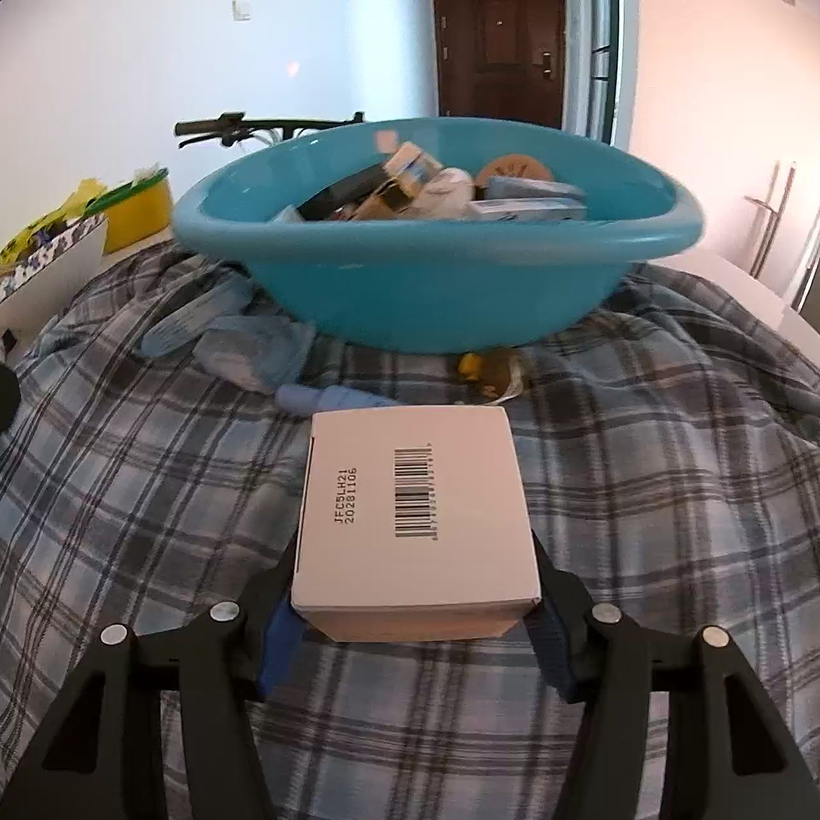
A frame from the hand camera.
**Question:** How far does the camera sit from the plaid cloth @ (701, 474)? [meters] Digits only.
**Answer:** 0.157

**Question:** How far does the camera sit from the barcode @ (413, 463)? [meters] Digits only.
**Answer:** 0.104

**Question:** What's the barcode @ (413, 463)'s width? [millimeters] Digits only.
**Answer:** 10

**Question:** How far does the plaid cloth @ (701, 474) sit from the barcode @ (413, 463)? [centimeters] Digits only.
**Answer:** 15.2

